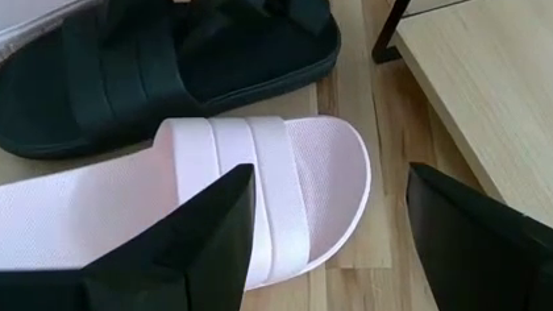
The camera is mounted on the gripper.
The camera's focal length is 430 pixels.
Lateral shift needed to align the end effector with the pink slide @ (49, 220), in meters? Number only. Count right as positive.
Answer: -0.149
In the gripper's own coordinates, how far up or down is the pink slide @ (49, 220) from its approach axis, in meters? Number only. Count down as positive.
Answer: 0.086
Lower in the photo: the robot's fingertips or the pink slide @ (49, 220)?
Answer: the pink slide @ (49, 220)
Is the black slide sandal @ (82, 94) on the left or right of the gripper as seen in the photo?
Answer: left
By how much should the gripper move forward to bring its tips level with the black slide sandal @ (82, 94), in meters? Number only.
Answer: 0.145
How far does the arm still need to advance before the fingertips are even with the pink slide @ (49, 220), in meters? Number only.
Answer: 0.103
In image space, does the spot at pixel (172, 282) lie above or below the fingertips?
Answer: below
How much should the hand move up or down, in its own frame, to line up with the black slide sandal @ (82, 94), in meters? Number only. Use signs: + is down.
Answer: 0.026
